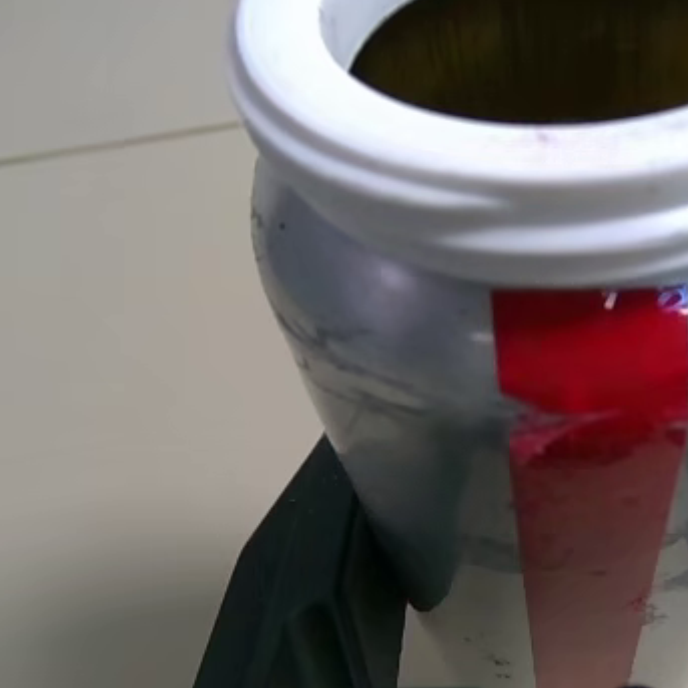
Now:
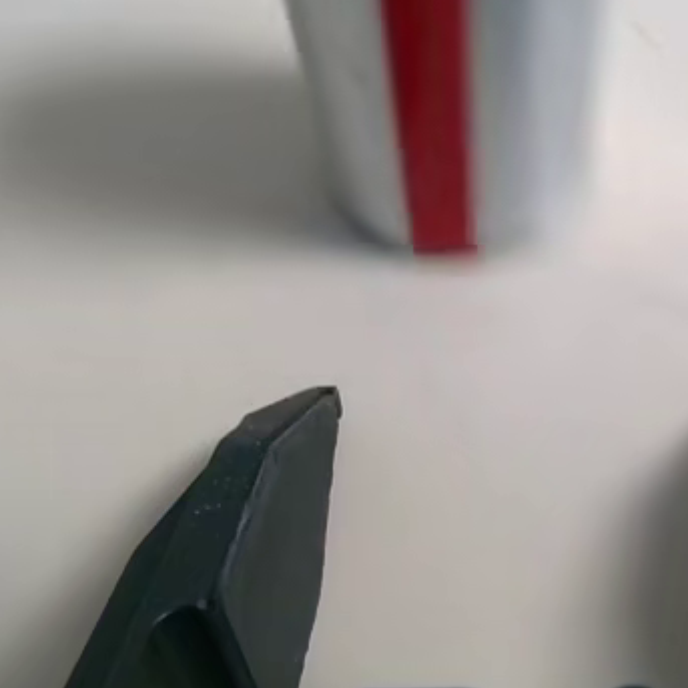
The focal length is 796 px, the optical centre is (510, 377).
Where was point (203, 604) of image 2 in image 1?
on the gripper
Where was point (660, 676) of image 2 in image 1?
out of view
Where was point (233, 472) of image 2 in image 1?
on the gripper
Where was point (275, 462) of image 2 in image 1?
on the gripper
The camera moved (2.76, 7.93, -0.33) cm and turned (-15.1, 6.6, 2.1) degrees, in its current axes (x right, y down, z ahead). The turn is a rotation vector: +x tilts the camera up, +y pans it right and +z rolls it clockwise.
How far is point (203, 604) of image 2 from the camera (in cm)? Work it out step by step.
In image 1: it moves with the camera, so can't triangulate
Estimated depth ≈ 7.7 cm
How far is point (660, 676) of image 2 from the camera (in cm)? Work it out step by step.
In image 1: out of view, so can't triangulate
Estimated depth ≈ 12.7 cm
